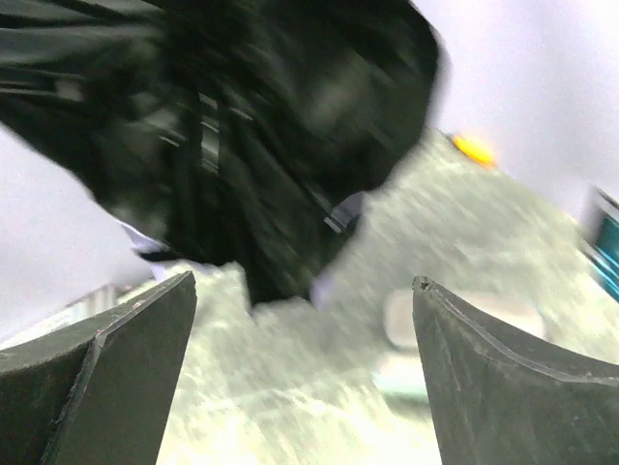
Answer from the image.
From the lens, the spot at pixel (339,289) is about 64.0 cm away.
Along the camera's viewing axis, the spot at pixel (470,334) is 9.1 cm out.
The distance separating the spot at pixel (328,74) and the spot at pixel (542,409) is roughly 39.5 cm.
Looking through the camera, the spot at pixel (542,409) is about 6.2 cm away.
